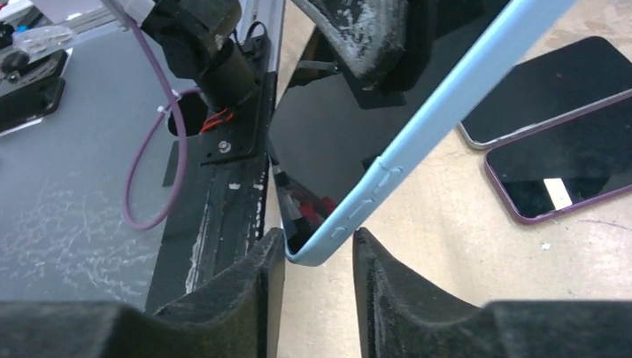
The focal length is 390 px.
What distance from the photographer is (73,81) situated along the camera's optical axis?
25.64 inches

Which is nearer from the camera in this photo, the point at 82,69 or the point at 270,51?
the point at 270,51

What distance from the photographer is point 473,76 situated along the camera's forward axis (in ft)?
0.255

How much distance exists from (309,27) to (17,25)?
893mm

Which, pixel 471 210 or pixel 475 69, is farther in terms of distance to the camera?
pixel 471 210

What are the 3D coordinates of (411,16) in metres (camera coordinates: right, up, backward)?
(0.023, 0.039, -0.094)

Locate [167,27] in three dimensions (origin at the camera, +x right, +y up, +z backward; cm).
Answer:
(-13.4, 13.7, -35.3)

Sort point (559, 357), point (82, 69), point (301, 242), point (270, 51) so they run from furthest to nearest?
point (82, 69) → point (270, 51) → point (301, 242) → point (559, 357)

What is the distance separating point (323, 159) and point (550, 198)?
0.228 meters

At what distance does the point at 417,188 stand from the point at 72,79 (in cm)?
62.1

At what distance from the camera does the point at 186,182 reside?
425mm

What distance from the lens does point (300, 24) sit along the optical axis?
0.525 m

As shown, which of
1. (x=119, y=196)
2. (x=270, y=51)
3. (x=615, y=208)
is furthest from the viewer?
(x=270, y=51)

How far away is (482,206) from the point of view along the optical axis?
0.302m

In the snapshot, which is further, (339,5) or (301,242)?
(301,242)

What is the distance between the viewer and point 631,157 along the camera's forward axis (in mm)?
274

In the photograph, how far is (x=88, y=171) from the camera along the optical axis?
50.4cm

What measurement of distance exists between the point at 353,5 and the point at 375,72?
0.019 m

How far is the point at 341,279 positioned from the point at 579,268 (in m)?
0.171

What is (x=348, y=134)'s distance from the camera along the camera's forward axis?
115mm

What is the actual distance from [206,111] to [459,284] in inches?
13.79

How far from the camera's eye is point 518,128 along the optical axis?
316mm

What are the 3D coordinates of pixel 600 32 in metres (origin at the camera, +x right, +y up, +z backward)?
(0.261, 0.134, -0.349)
